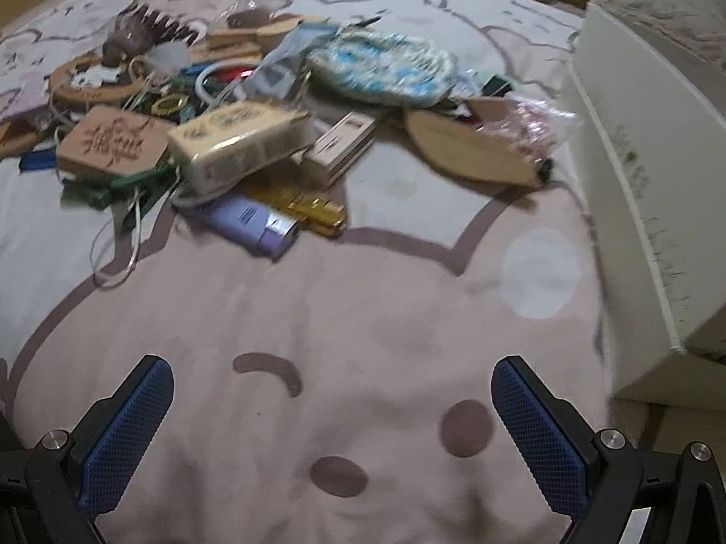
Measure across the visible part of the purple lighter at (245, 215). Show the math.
Actual span ≈ 2.5 cm
Edge pixels: (232, 242), (254, 200)
Span in pixels = √((254 − 232)² + (242 − 200)²) = 47 px
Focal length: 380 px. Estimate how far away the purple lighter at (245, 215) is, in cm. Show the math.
Depth = focal length × actual span ÷ span in pixels = 380 × 2.5 ÷ 47 = 20.2 cm
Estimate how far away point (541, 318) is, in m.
0.162
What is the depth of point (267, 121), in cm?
19.4
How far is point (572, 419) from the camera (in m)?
0.071
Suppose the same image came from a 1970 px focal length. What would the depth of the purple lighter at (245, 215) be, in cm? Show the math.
Depth = focal length × actual span ÷ span in pixels = 1970 × 2.5 ÷ 47 = 104.8 cm
